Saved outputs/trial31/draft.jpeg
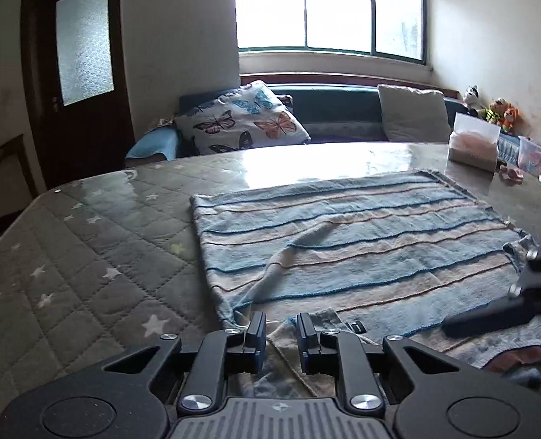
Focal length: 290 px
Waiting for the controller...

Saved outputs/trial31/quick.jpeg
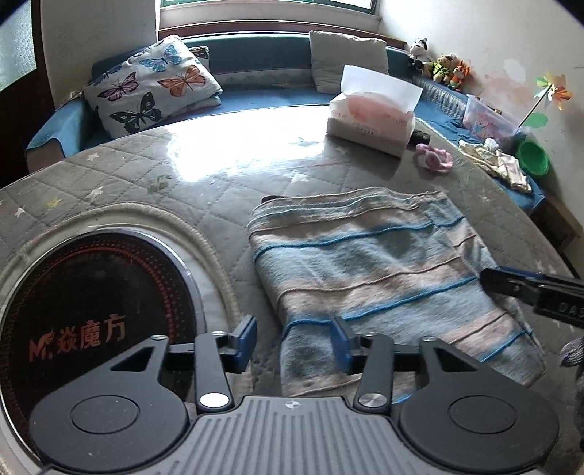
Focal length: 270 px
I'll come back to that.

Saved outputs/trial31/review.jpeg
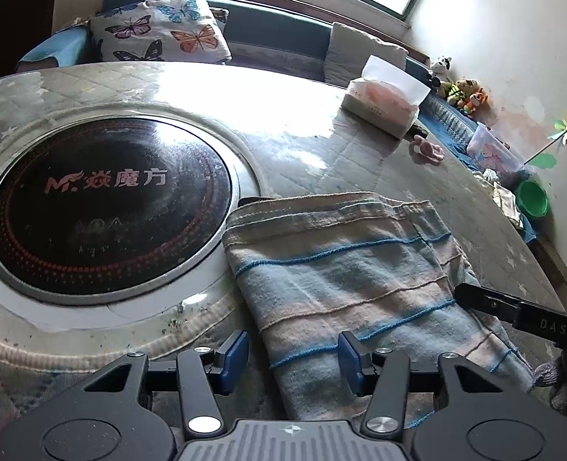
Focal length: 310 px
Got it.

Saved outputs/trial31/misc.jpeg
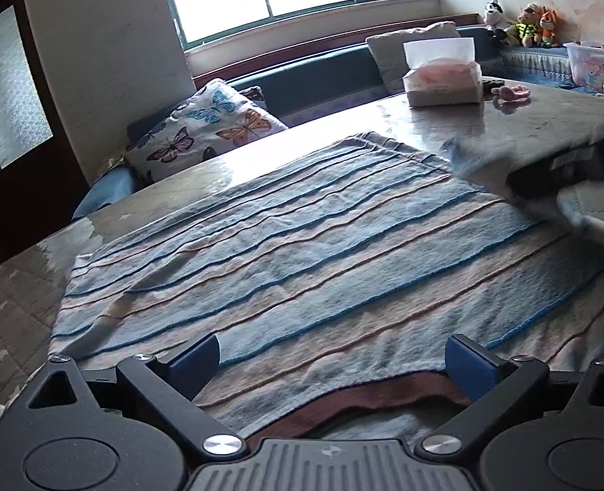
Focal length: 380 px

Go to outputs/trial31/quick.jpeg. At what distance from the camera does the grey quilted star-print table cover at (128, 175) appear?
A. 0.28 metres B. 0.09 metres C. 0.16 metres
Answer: A
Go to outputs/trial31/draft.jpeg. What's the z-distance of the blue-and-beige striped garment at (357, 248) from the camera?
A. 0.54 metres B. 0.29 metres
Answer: B
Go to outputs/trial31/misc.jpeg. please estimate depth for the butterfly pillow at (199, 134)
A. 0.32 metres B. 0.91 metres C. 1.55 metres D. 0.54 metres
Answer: C
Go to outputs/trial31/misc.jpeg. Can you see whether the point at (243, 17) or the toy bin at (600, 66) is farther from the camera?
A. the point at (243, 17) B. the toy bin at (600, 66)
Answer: A
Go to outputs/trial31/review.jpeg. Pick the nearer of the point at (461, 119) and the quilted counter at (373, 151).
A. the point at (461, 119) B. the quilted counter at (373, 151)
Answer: B
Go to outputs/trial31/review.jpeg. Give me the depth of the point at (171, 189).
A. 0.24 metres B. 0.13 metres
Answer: A
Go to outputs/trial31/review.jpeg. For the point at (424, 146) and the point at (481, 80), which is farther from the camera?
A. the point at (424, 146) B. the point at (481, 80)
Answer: B
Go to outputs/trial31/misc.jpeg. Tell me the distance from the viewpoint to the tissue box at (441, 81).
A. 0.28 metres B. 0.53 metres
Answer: B
